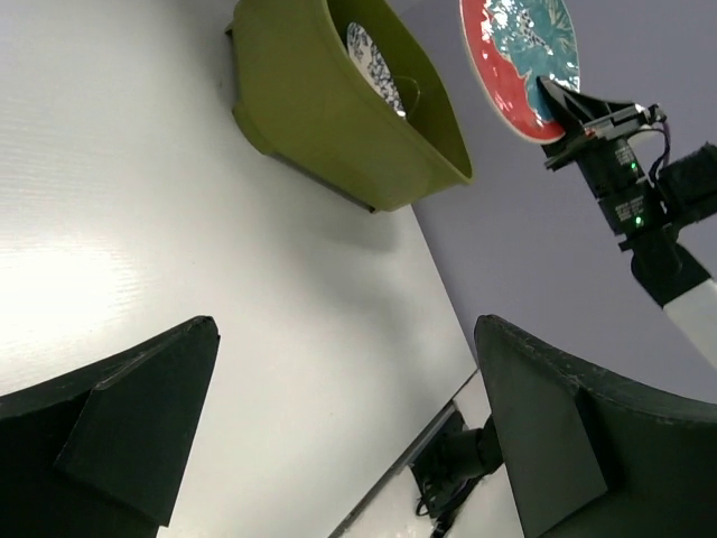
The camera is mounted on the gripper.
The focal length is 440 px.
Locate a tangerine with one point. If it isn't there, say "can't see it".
can't see it
What's the range from the camera to pixel <360, 55>? [cm] A rough figure will do. Don't use digits.
Sixty-one centimetres.
Quick one: depth of the held plate? [cm] A rough figure will do. Don't use digits. If it isn't there, say "can't see it".
Forty-six centimetres.
Does this frame include the bin?
Yep.
